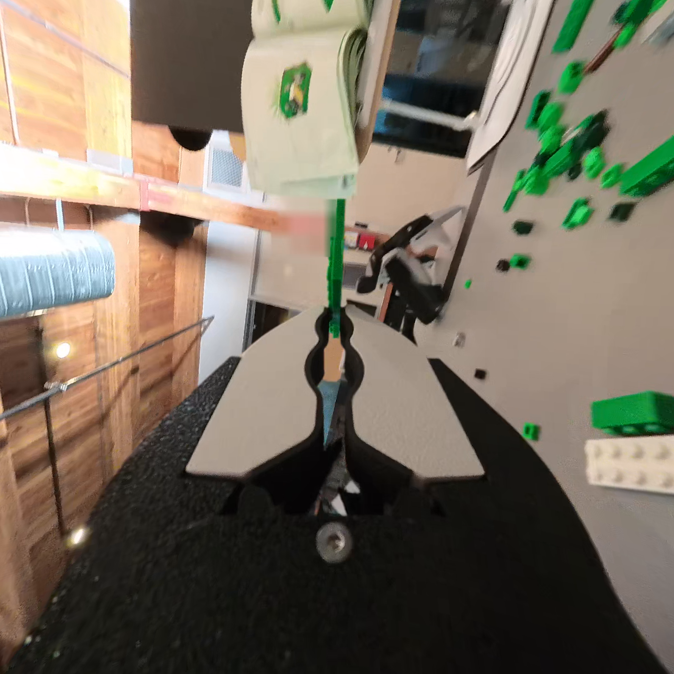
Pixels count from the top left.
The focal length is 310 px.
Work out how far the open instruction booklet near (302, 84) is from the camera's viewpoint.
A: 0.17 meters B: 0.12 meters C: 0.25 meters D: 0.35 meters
D

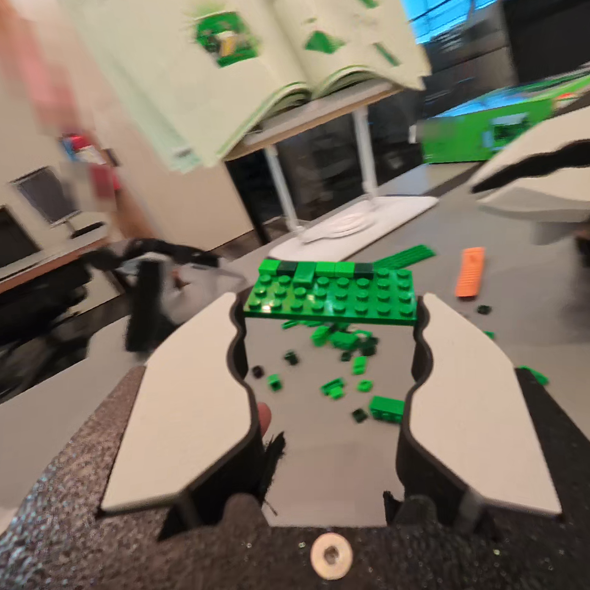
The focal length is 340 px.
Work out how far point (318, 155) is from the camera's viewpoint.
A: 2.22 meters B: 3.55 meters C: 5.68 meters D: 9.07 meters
B

